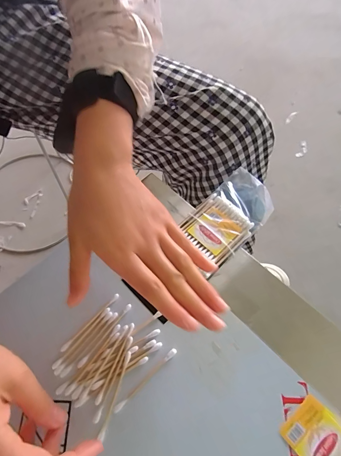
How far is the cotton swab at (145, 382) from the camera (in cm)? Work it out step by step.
Edge pixels: (113, 412), (176, 349)
Actual span: about 7.7 cm
Apparent span = sqrt((176 - 113)^2 + (412 - 349)^2) = 89 px
Focal length: about 280 px
Distance = focal length * actual span / apparent span = 280 * 7.7 / 89 = 24.2 cm
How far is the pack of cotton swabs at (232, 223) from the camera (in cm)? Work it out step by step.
Edge pixels: (197, 248), (264, 184)
Actual span: about 10.1 cm
Apparent span = sqrt((264 - 197)^2 + (248 - 184)^2) = 93 px
Distance = focal length * actual span / apparent span = 280 * 10.1 / 93 = 30.4 cm
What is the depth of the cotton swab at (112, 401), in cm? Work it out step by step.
Edge pixels: (128, 349), (99, 441)
Actual span: about 8.2 cm
Apparent span = sqrt((128 - 99)^2 + (441 - 349)^2) = 96 px
Distance = focal length * actual span / apparent span = 280 * 8.2 / 96 = 23.9 cm
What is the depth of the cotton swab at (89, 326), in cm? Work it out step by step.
Edge pixels: (61, 353), (119, 296)
Actual span: about 7.7 cm
Apparent span = sqrt((119 - 61)^2 + (353 - 296)^2) = 81 px
Distance = focal length * actual span / apparent span = 280 * 7.7 / 81 = 26.6 cm
